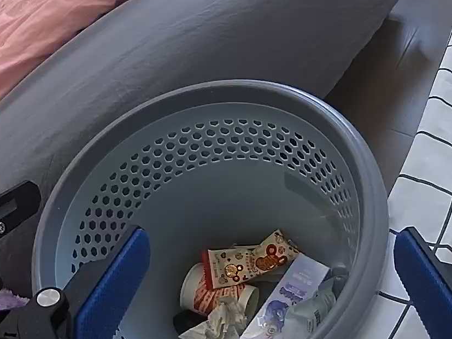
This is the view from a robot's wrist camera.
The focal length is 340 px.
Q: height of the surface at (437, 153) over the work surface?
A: 0 mm
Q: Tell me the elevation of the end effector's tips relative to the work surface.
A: 66 mm
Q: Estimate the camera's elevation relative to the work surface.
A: 188 mm
